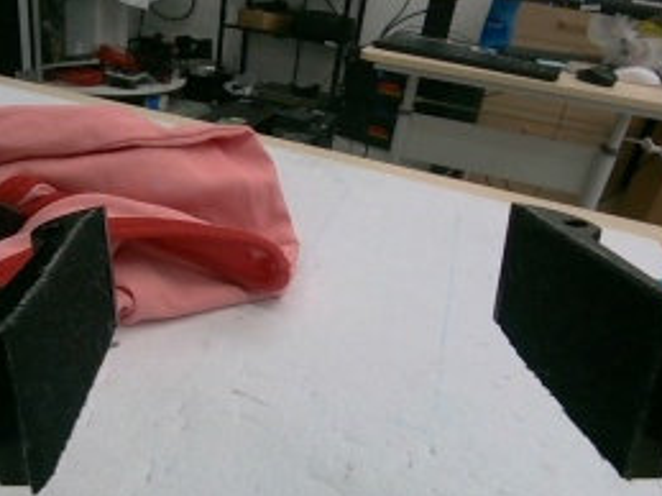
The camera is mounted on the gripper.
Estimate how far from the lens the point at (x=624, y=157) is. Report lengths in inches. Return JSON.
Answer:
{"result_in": 77.1}
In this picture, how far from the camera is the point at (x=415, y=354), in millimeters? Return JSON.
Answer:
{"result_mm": 227}
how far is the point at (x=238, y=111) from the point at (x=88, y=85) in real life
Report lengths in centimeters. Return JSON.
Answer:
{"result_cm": 75.1}
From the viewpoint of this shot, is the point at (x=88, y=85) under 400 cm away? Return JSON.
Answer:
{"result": true}
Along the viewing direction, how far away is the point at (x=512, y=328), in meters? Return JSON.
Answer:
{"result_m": 0.108}
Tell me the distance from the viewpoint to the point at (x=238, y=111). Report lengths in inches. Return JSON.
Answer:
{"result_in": 70.6}
